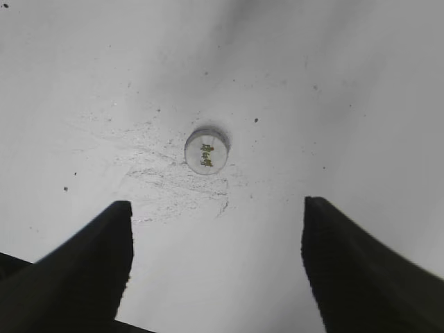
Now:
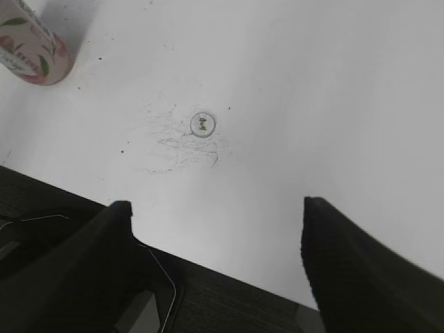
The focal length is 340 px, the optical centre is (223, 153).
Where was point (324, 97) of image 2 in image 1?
[428, 109]
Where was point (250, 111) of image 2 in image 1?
[292, 128]
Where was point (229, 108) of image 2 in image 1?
[255, 120]
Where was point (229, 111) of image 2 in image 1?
[256, 125]
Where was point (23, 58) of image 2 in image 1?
out of view
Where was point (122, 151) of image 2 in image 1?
[65, 188]
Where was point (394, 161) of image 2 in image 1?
out of view
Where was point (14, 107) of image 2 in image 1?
out of view
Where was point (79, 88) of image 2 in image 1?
out of view
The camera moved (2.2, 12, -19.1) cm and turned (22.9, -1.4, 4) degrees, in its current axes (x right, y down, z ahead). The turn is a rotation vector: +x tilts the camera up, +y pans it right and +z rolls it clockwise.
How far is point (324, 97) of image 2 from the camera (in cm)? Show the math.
Same point in image 1: (428, 109)
Lens distortion: small
Corrected for the turn = (428, 109) rotated by (-22.9, 1.4, -4) degrees = (445, 232)
Parallax in y = 232 - 97 = 135 px
Pixels from centre = 232 - 153 = 79 px
Depth = (focal length * move down - pixels from centre * move ahead) / parallax = (340 * 12 - 79 * (-19.1)) / 135 = (4080 - (-1508.9)) / 135 = 5588.9 / 135 = 41.4 cm
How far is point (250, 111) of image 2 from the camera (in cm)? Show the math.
Same point in image 1: (292, 128)
Lens distortion: small
Corrected for the turn = (292, 128) rotated by (-22.9, 1.4, -4) degrees = (307, 263)
Parallax in y = 263 - 111 = 152 px
Pixels from centre = 263 - 153 = 110 px
Depth = (focal length * move down - pixels from centre * move ahead) / parallax = (340 * 12 - 110 * (-19.1)) / 152 = (4080 - (-2101)) / 152 = 6181 / 152 = 40.7 cm
